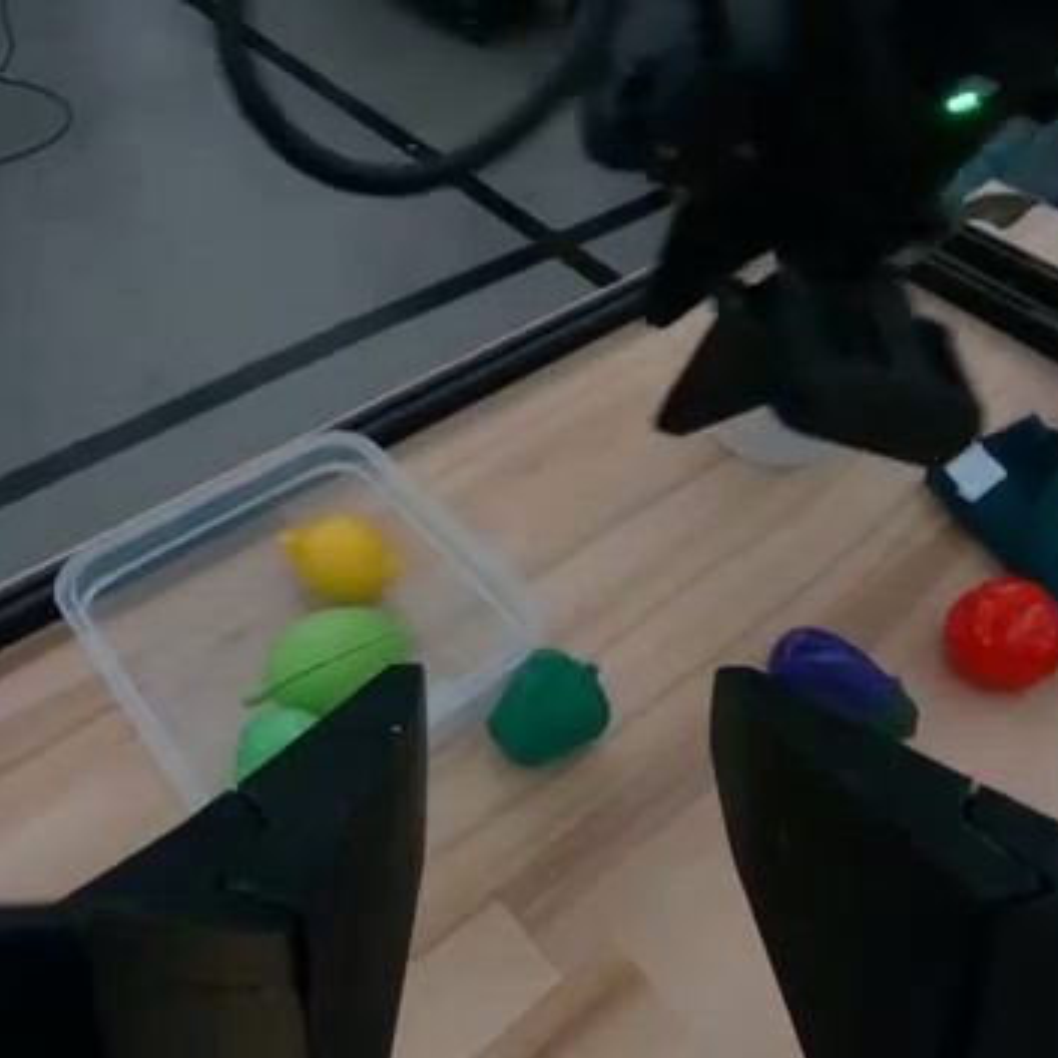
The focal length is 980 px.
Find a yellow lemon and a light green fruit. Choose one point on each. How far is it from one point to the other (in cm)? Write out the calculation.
Yellow lemon: pixel (347, 569), depth: about 49.1 cm
Light green fruit: pixel (341, 644), depth: about 44.3 cm
Offset across the image: about 3.3 cm
Depth offset = 49.1 - 44.3 = 4.8 cm
Distance = sqrt(offset across the image^2 + depth offset^2) = sqrt(3.3^2 + 4.8^2) = 5.8 cm
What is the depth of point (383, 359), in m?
2.016
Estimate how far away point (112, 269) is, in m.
2.201
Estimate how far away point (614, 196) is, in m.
2.508
